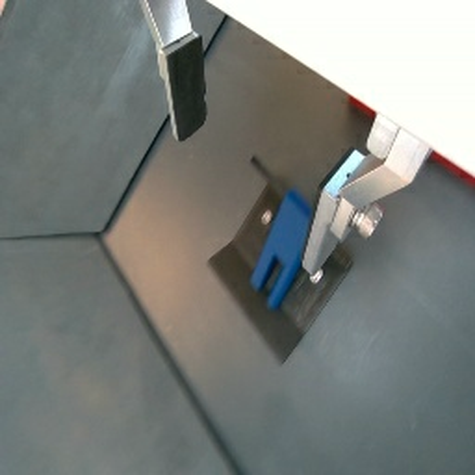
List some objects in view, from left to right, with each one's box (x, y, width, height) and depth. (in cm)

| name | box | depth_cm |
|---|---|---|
| black metal bracket | [210, 186, 143, 176] | 31.6 |
| blue plastic part | [250, 189, 62, 121] | 28.3 |

